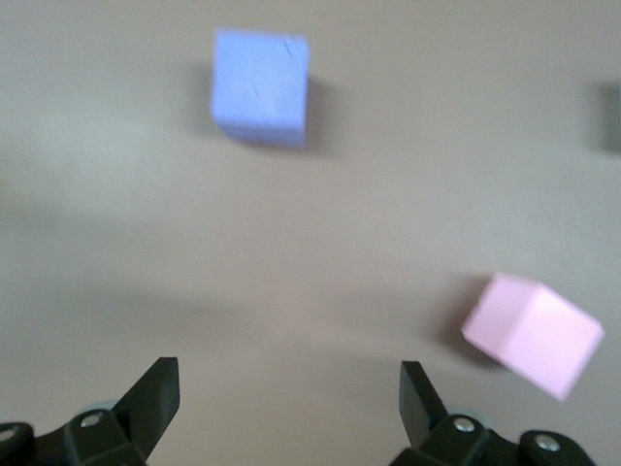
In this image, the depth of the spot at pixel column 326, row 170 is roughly 13 inches.
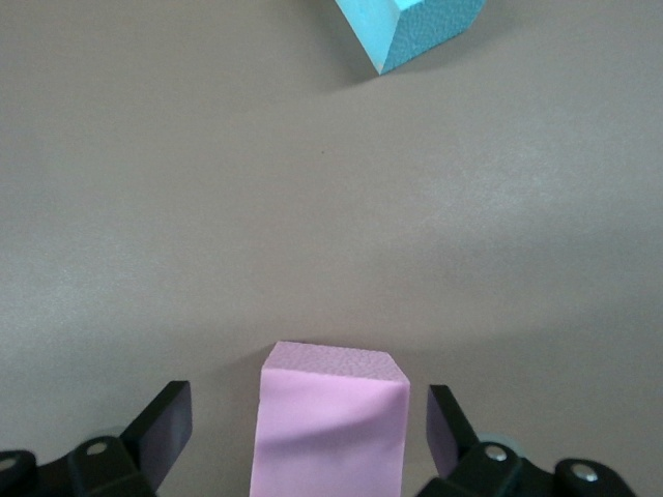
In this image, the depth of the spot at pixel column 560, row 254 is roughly 9 inches.
